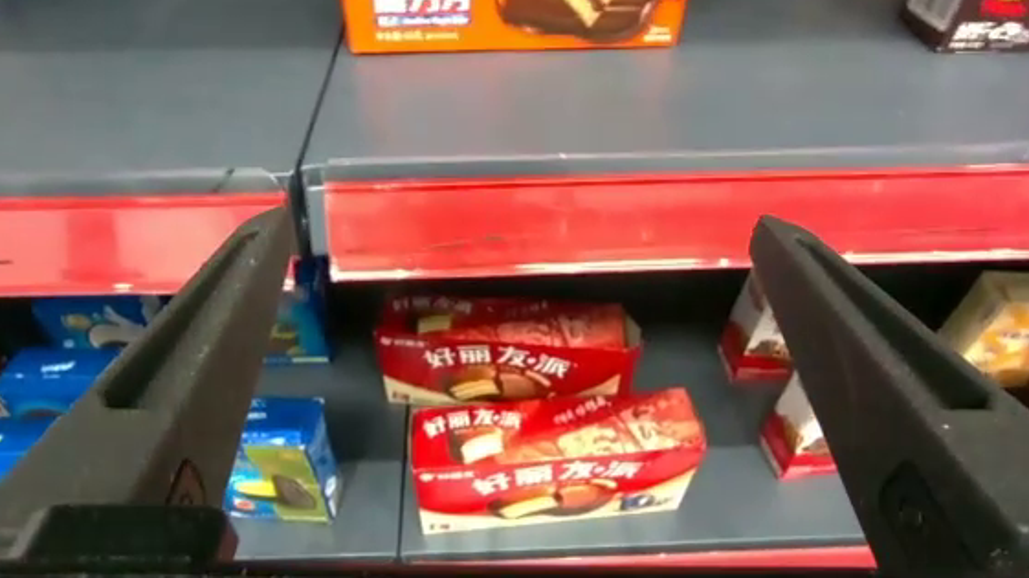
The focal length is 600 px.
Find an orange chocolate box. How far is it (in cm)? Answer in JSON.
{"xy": [525, 461], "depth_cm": 42.5}
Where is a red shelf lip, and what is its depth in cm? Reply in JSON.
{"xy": [532, 226], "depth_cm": 21.5}
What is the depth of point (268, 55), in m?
0.29
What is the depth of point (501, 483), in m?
0.44
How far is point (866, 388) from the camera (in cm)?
8.5
